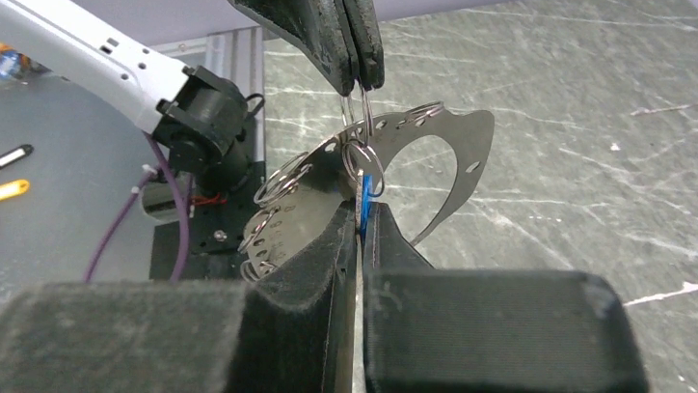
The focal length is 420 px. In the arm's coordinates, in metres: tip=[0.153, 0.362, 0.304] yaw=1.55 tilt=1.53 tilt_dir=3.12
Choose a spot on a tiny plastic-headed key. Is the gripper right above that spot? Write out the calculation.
Tiny plastic-headed key: pixel (364, 195)
Spot straight below the gripper: (367, 211)
Offset right in the image ≈ 0.000 m
Offset up in the image ≈ 0.000 m
Image right, in the arm's axes = (cos(yaw), sin(yaw)) = (cos(1.55), sin(1.55)) = (0.021, 1.000)
Image up, in the arm's axes = (-sin(yaw), cos(yaw)) = (-1.000, 0.021)
Move = offset right * image right + offset up * image up = 0.000 * (0.021, 1.000) + 0.000 * (-1.000, 0.021) = (0.000, 0.000) m
Goal = tip + move = (0.153, 0.362) + (0.000, 0.000) = (0.153, 0.362) m
Distance to move = sqrt(0.000^2 + 0.000^2) = 0.000 m
Lined up (within 0.02 m)? 0.000 < 0.02, so yes
